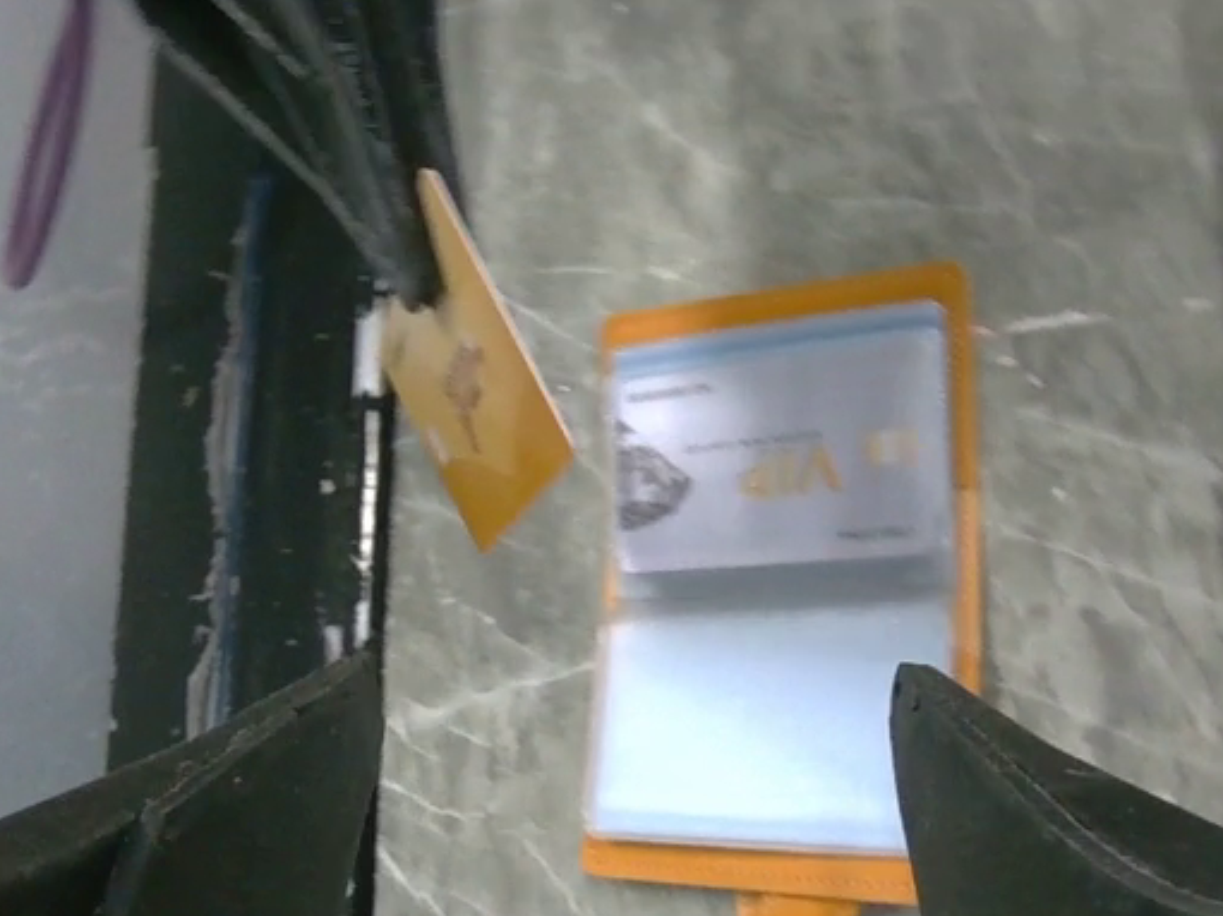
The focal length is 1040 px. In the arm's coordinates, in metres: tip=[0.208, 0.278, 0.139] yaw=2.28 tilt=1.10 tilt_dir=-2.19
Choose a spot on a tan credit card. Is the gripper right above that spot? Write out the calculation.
Tan credit card: at (456, 358)
Where the gripper would land: (855, 712)
Offset right in the picture ≈ -0.045 m
Offset up in the picture ≈ 0.064 m
Picture right, in the arm's axes = (cos(yaw), sin(yaw)) = (cos(2.28), sin(2.28)) = (-0.651, 0.759)
Picture up, in the arm's axes = (-sin(yaw), cos(yaw)) = (-0.759, -0.651)
Move = offset right * picture right + offset up * picture up = -0.045 * (-0.651, 0.759) + 0.064 * (-0.759, -0.651) = (-0.019, -0.076) m
Goal = tip + move = (0.208, 0.278) + (-0.019, -0.076) = (0.189, 0.202) m
Distance to move = sqrt((-0.019)^2 + (-0.076)^2) = 0.078 m
Lined up (within 0.02 m)? 0.078 >= 0.02, so no
